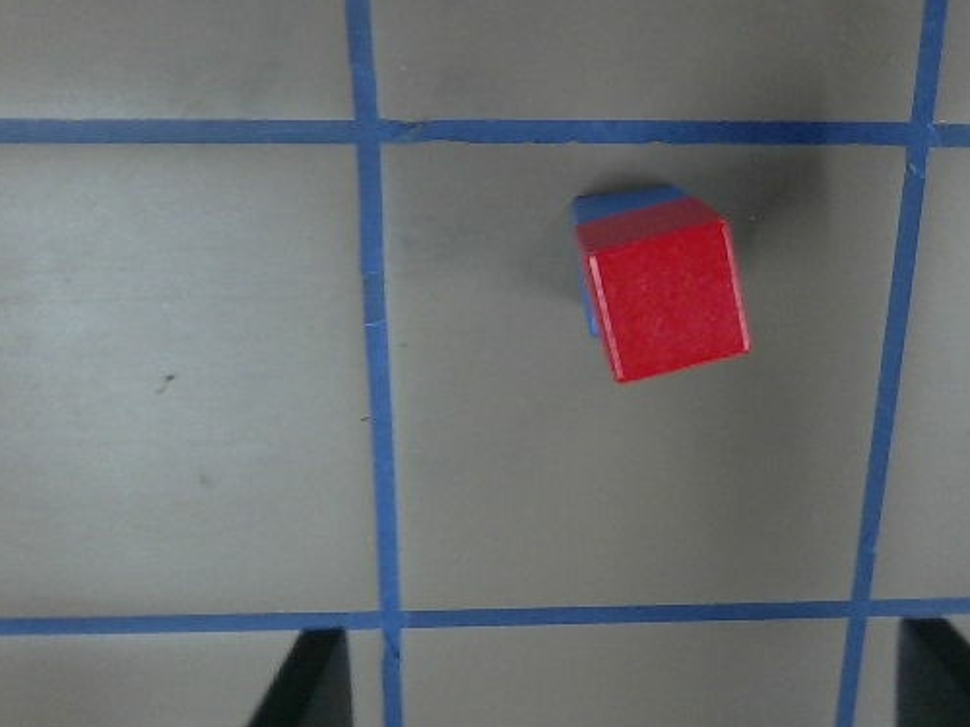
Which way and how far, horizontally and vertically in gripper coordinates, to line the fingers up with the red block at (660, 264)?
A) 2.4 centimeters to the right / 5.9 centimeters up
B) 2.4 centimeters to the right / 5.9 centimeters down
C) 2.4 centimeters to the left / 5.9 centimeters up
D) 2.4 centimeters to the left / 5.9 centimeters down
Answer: A) 2.4 centimeters to the right / 5.9 centimeters up
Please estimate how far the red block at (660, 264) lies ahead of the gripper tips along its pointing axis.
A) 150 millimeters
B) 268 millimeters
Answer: A) 150 millimeters
